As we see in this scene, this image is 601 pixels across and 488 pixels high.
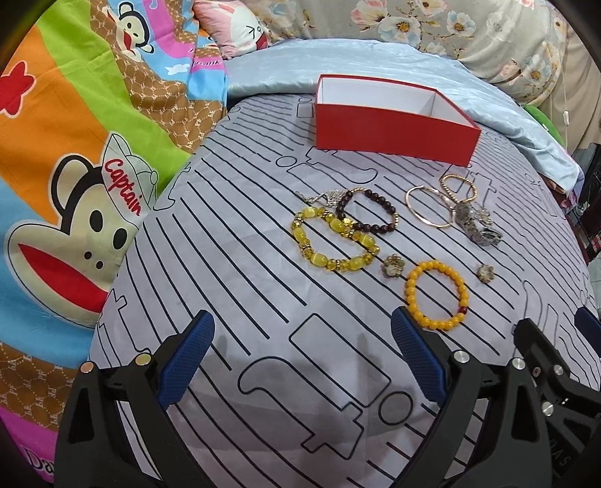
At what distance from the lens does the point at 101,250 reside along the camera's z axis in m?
0.18

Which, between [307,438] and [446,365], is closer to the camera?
[446,365]

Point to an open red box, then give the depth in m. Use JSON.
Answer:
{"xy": [390, 131], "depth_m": 0.247}

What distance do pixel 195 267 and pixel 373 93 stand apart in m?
0.41

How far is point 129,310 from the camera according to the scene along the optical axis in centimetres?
16.5

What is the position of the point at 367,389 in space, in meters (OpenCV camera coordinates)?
(0.045, 0.099, 0.129)

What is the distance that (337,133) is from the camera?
10.33 inches

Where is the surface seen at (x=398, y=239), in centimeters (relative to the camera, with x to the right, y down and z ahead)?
(9.0, -0.4, 20.1)

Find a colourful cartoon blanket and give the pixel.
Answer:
[75,169]

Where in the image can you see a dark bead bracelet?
(375, 227)

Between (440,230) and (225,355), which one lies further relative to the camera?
(440,230)

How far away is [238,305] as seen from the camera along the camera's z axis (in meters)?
0.17

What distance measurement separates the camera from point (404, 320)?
97mm

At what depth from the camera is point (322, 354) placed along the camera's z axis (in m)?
0.15

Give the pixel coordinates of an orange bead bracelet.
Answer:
(410, 289)

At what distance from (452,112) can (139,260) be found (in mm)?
488

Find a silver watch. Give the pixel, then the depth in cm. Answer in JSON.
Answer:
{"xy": [477, 229], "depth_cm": 18.7}

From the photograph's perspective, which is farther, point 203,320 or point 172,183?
point 172,183

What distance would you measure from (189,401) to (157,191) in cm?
27.5

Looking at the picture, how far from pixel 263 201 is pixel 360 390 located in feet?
0.64

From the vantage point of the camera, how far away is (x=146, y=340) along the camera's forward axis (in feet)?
0.49

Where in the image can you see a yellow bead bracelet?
(335, 225)

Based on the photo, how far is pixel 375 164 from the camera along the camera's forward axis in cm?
26.2
